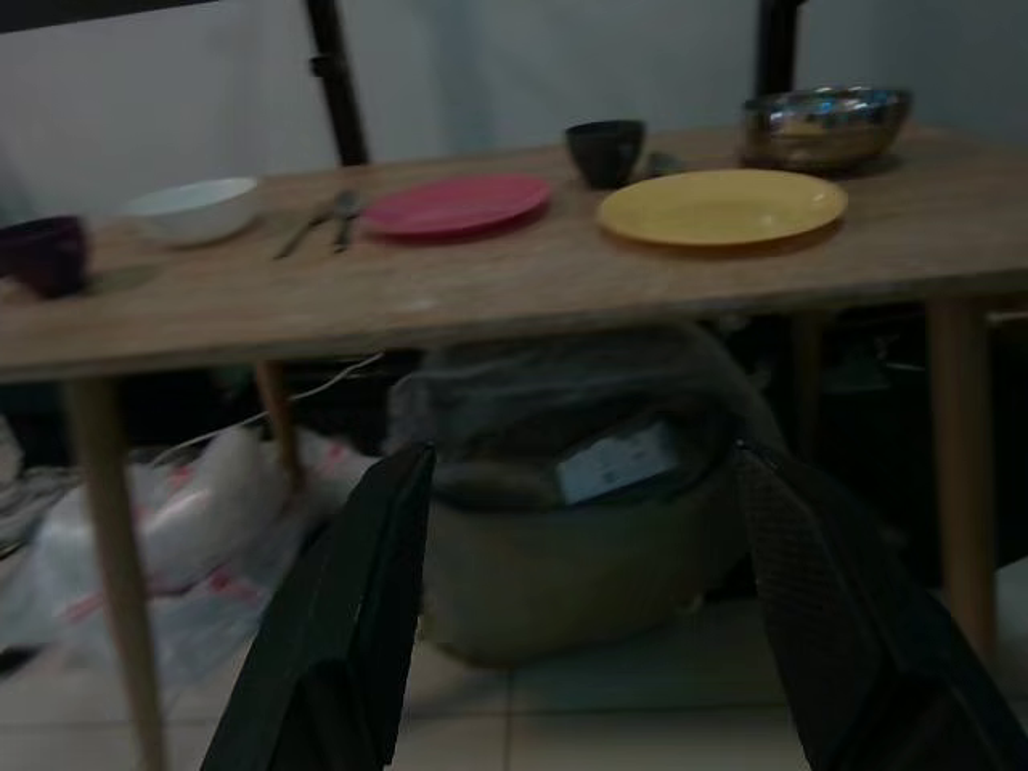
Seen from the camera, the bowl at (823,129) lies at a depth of 0.660 meters.
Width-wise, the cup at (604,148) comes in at 0.076 meters.
